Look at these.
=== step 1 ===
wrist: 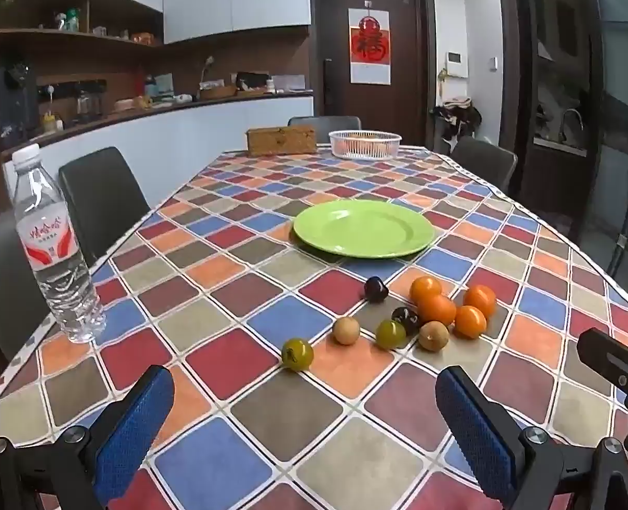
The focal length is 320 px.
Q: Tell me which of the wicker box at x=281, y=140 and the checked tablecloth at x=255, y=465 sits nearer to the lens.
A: the checked tablecloth
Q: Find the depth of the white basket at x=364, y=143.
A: 39.9 inches
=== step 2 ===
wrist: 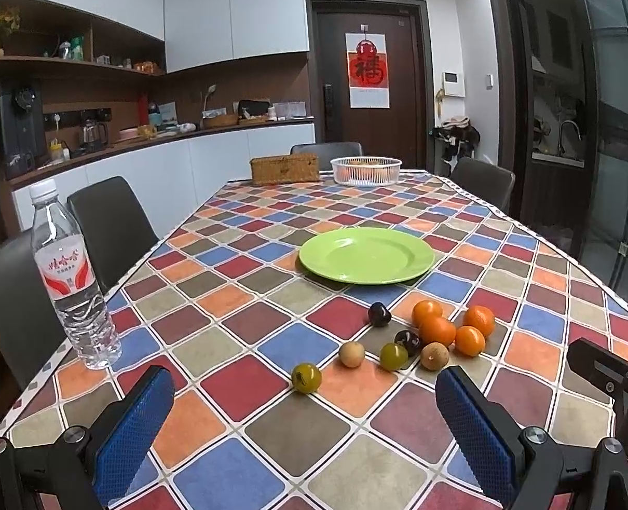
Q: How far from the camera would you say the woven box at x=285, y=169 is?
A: 45.9 inches
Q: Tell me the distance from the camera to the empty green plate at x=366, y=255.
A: 21.3 inches
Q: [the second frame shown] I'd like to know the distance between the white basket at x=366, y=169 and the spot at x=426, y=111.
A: 67.3 inches
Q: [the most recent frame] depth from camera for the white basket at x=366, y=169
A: 42.1 inches
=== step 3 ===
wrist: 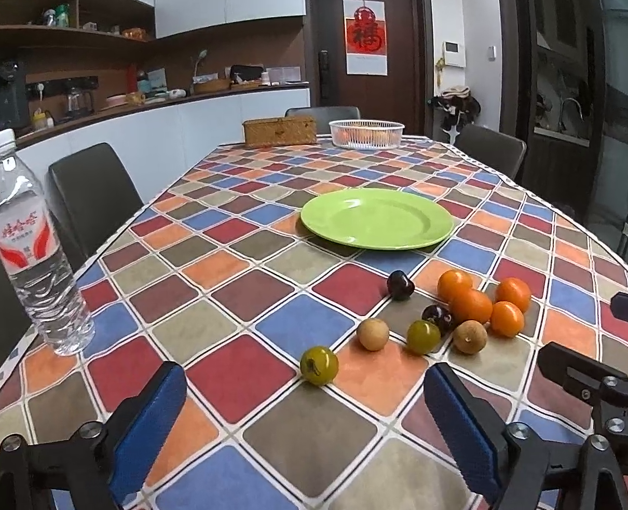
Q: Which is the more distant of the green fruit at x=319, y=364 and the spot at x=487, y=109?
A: the spot at x=487, y=109
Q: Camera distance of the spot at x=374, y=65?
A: 88.0 inches
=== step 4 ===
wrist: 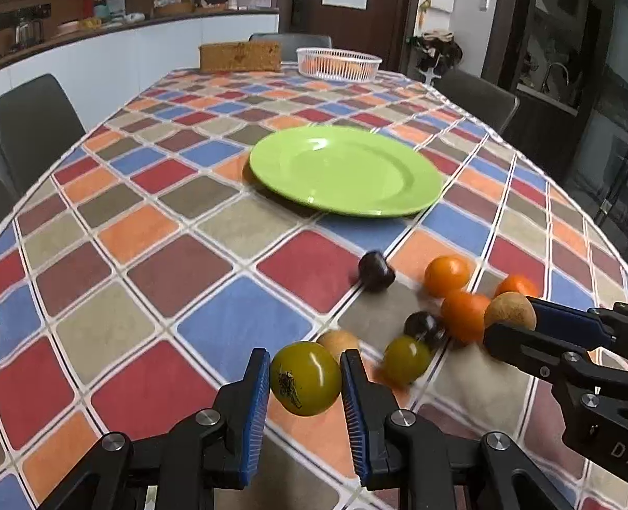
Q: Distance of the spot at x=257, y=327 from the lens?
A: 8.0 inches
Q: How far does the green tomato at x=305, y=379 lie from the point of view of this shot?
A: 4.2 inches
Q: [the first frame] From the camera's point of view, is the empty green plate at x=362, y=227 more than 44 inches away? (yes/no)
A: no
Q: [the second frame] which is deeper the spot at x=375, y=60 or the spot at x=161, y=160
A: the spot at x=375, y=60
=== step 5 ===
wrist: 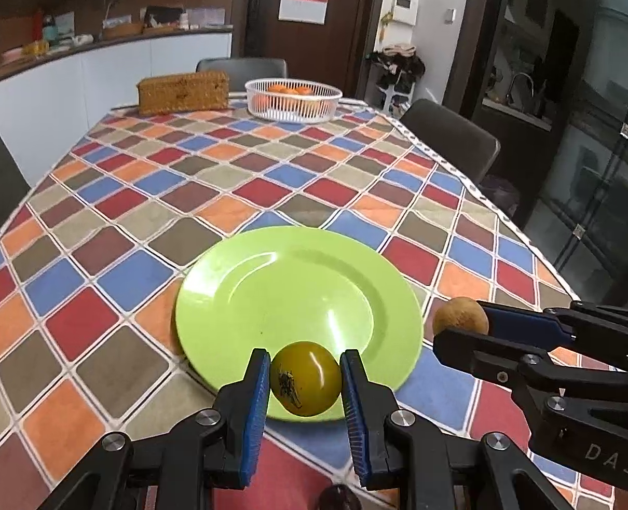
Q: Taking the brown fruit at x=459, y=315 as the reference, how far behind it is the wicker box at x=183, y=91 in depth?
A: 23.2 inches
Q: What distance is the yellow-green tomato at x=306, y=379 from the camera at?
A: 4.2 inches
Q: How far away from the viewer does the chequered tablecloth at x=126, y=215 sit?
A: 14.8 inches
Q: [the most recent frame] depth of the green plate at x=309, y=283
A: 12.5 inches
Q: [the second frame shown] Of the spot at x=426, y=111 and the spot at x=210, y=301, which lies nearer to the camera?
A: the spot at x=210, y=301
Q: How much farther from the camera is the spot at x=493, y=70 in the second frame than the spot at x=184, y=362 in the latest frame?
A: 57.4 inches
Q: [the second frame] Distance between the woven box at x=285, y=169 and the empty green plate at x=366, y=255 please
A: 28.7 inches
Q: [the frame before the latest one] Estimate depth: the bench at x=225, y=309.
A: 8.3 inches
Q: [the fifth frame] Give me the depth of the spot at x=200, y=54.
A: 58.3 inches
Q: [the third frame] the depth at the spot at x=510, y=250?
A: 15.5 inches
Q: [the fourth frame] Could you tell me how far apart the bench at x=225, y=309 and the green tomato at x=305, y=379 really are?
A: 4.6 inches
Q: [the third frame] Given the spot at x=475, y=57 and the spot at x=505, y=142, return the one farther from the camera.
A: the spot at x=475, y=57
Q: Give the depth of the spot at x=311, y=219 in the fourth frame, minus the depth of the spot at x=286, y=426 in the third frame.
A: 4.1 inches
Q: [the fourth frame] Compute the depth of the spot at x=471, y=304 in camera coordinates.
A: 7.4 inches
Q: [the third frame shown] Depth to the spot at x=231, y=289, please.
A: 13.2 inches
